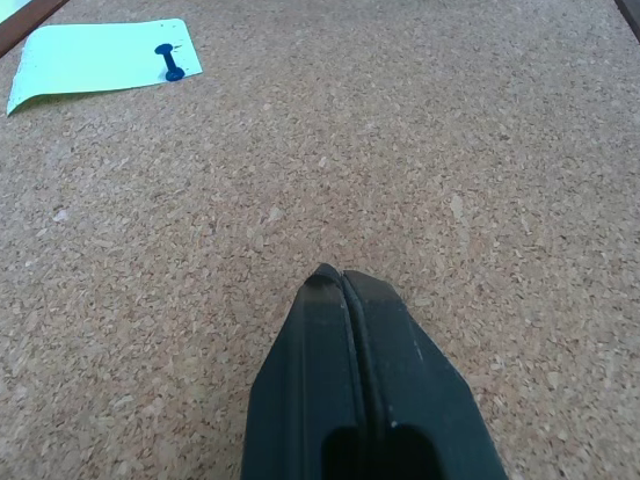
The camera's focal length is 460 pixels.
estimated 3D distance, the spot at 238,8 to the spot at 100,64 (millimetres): 69
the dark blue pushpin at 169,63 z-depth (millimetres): 180
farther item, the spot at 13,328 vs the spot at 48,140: spot at 48,140
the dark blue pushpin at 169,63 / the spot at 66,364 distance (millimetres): 128
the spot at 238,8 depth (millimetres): 212
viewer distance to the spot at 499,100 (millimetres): 156
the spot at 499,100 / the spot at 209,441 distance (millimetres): 137
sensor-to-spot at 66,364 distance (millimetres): 96
